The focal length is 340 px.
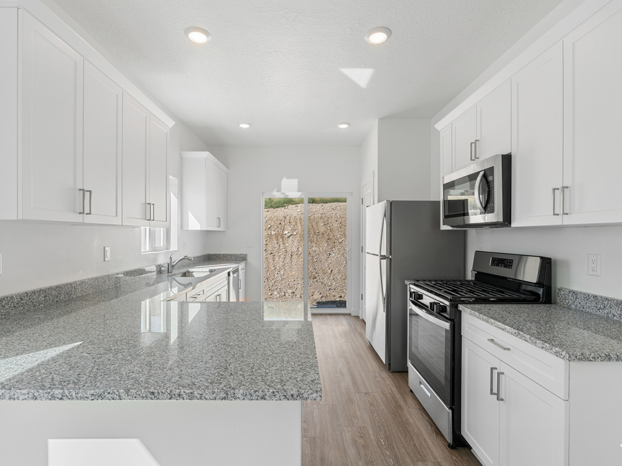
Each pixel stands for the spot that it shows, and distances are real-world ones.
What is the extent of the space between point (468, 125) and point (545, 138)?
0.82 metres

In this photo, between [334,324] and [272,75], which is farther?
[334,324]

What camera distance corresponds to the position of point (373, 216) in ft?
11.9

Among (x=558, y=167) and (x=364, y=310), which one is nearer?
(x=558, y=167)

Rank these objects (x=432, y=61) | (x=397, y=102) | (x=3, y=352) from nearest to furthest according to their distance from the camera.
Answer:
(x=3, y=352) < (x=432, y=61) < (x=397, y=102)

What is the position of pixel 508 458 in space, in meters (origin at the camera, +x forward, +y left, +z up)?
(1.61, -0.91, -1.04)

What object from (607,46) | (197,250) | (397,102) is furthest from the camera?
(197,250)

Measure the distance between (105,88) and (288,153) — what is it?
3579mm

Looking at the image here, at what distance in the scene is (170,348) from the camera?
1.13 meters

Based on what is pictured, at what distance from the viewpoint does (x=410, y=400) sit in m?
2.67

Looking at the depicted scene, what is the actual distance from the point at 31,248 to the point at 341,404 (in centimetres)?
226

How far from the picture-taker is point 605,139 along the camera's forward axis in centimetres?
142

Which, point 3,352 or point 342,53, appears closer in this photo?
point 3,352

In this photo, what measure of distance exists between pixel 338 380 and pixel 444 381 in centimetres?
109

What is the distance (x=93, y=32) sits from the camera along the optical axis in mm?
2233

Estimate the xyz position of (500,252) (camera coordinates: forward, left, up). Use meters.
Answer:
(2.56, -1.38, -0.15)

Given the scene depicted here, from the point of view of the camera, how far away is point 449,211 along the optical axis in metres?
2.70

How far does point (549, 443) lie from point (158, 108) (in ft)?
9.33

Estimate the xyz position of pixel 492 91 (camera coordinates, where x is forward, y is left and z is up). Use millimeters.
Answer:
(2231, -1157, 903)

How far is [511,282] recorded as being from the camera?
2.31m

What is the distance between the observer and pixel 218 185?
4.64m

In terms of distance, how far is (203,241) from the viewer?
4.94 metres

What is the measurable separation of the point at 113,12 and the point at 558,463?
312cm
